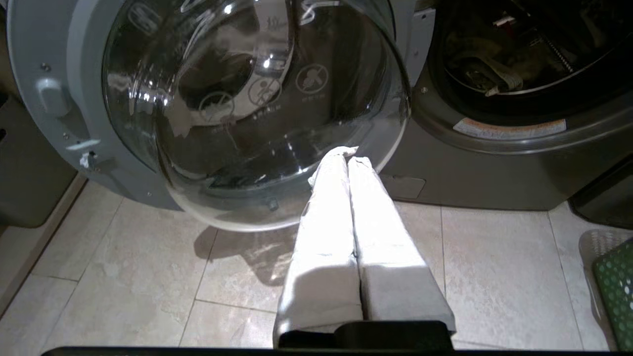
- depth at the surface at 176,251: 95.4 cm
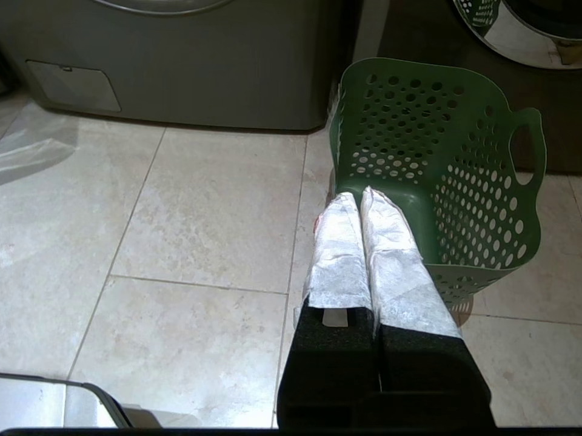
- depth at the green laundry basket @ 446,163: 77.0 cm
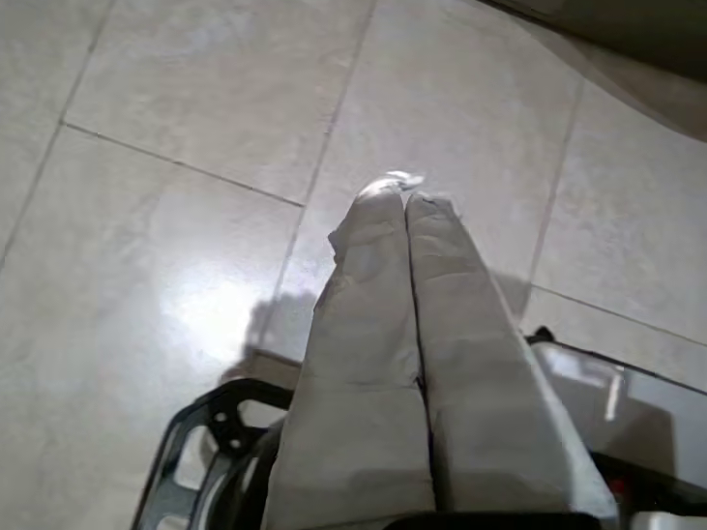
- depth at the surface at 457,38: 92.0 cm
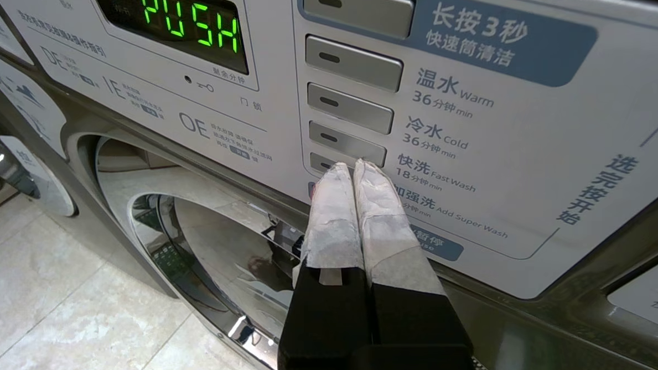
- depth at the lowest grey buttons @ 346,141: 12.1 cm
